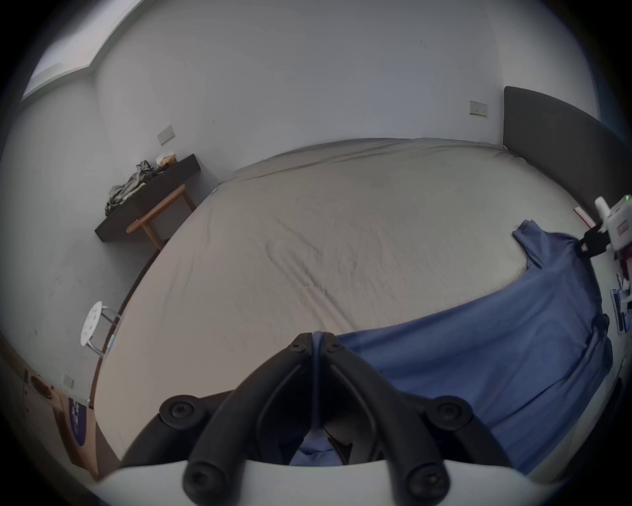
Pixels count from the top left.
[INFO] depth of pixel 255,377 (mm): 64
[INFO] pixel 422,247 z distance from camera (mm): 326
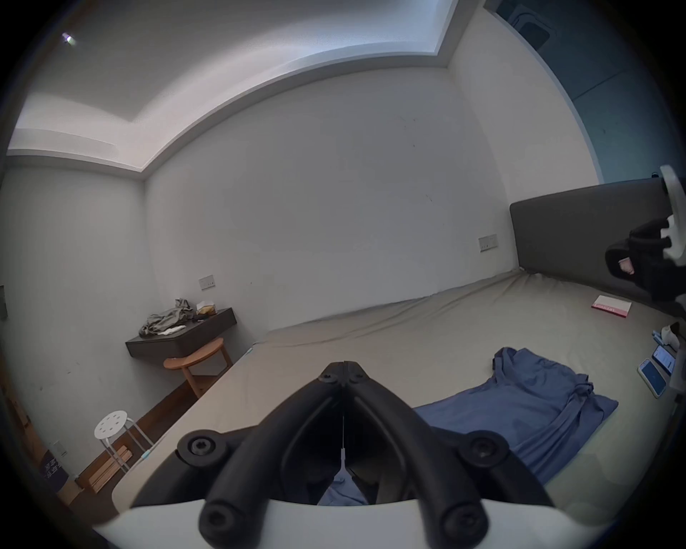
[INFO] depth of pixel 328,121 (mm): 1195
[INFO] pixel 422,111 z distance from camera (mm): 1120
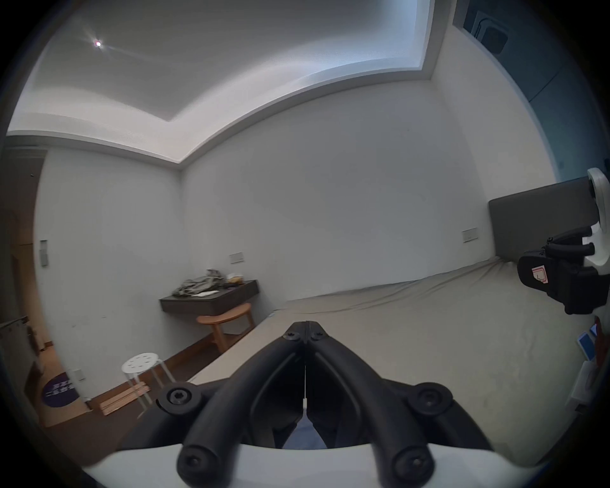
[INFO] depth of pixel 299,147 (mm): 1503
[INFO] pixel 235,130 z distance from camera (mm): 1638
